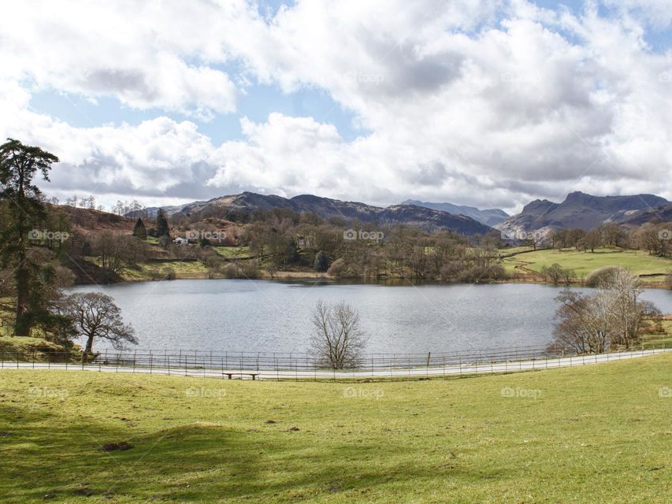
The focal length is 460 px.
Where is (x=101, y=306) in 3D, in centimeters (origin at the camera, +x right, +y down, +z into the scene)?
(-2593, 608, 5185)

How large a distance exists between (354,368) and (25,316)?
103 feet

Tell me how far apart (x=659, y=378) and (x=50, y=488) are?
32.3m

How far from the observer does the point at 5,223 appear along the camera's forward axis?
44.5 metres

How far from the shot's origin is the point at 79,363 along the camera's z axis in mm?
41536

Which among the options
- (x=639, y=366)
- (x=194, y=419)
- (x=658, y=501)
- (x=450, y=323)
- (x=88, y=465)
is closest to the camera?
(x=658, y=501)

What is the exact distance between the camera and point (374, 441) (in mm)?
15928

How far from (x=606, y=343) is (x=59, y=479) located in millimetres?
62481

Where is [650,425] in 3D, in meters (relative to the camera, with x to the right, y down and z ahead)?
(11.96, 6.61, 17.24)

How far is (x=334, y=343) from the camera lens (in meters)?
54.7

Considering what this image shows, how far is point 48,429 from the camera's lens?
1699 centimetres

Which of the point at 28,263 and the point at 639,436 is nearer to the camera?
the point at 639,436

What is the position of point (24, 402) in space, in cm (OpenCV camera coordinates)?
(-1376, 664, 2079)

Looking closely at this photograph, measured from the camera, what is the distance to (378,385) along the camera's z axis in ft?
111

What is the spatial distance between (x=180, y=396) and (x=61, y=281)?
38.7 meters

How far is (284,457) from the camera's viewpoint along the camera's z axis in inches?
553

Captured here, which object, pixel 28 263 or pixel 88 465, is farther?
pixel 28 263

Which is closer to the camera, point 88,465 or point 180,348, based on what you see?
point 88,465

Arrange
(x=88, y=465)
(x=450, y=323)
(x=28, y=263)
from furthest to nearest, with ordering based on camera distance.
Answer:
(x=450, y=323) > (x=28, y=263) > (x=88, y=465)

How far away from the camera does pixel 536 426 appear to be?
17.9 m

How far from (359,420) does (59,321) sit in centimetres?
3743

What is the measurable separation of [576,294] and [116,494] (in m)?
69.5

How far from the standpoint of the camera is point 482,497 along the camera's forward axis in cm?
1025
